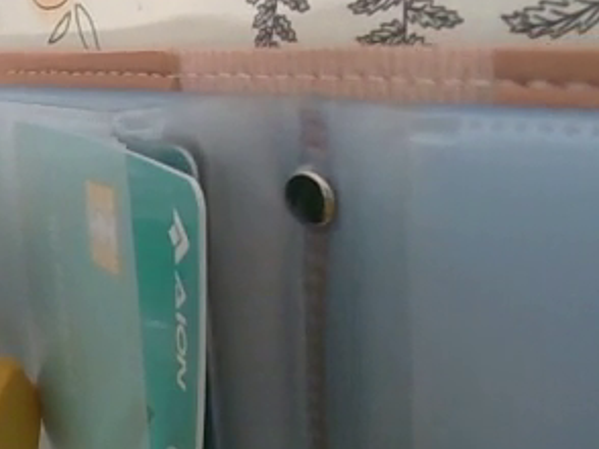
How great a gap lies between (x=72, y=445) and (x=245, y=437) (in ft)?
0.123

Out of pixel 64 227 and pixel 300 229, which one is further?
pixel 64 227

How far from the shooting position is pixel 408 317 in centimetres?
8.7

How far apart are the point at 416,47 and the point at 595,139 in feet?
0.069

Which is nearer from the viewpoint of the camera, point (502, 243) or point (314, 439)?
point (502, 243)

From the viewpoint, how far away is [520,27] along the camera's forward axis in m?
0.077

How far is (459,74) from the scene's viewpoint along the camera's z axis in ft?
0.262

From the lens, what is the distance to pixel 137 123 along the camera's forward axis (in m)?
0.109

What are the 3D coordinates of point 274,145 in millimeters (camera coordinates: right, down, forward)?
(-3, -9, 95)

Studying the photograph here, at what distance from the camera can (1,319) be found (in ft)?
0.476

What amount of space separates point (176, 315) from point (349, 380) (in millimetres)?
22

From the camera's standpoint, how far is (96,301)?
0.373ft

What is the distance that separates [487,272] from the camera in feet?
0.257

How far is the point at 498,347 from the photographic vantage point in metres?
0.079

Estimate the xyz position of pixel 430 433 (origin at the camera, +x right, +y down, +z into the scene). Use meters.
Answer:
(0.014, 0.022, 0.088)

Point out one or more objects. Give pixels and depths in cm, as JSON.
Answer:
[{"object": "teal credit card", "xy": [147, 323], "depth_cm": 10.2}, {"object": "open card holder", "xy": [351, 70], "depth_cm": 8.8}]

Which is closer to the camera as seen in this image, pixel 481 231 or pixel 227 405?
pixel 481 231

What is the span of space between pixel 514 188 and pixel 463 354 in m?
0.018
